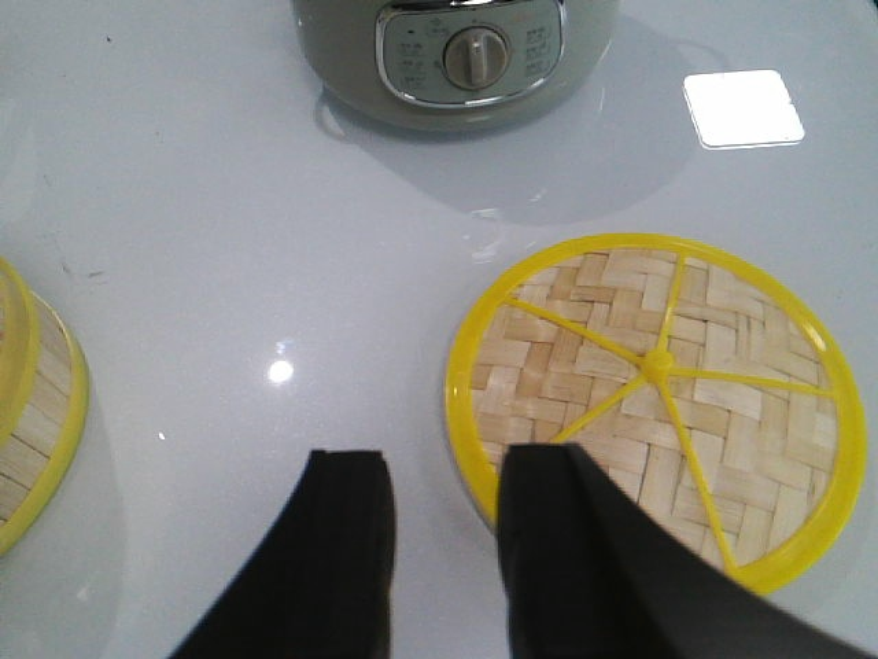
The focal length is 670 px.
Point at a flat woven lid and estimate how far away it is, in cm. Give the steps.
Pixel: (657, 400)
Endpoints: (450, 349), (866, 452)
Size in the image = sqrt((866 - 450)**2 + (452 - 349)**2) = 429 px
Physical size ~ 22.2 cm
Depth = focal length * physical size / size in the image = 670 * 22.2 / 429 = 34.7 cm
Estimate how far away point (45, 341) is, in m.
0.380
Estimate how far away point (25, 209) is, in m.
0.498
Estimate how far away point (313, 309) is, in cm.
43.7
